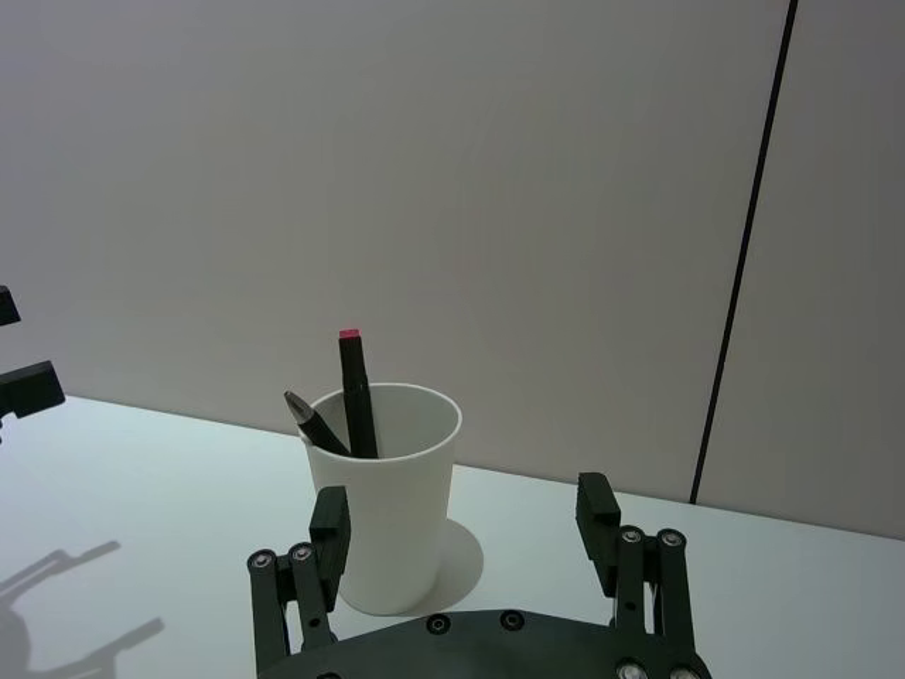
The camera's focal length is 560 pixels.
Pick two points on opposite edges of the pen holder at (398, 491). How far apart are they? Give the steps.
Physical size ≈ 13.0 cm
Edge pixels: (355, 608), (389, 384)
Size in the image = √((389 − 355)² + (608 − 384)²) = 227 px
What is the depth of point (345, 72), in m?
0.39
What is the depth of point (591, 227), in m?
0.37
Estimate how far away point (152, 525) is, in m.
0.39
